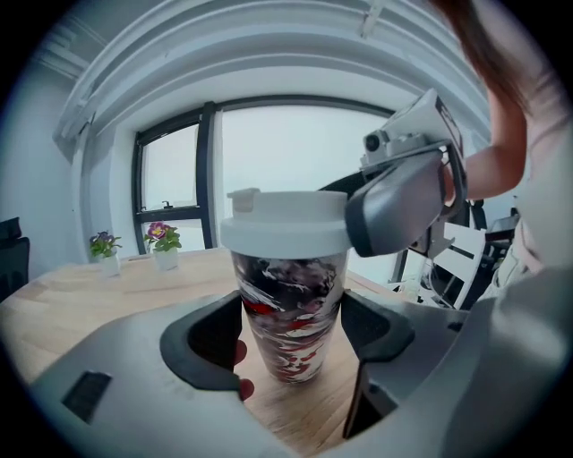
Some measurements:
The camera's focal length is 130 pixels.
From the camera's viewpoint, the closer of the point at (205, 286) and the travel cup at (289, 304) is the travel cup at (289, 304).
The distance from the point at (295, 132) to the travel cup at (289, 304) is 113.8 centimetres.
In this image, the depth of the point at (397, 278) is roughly 105.2 centimetres.
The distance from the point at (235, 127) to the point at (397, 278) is 196.8 centimetres.
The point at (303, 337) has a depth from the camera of 6.8 centimetres.
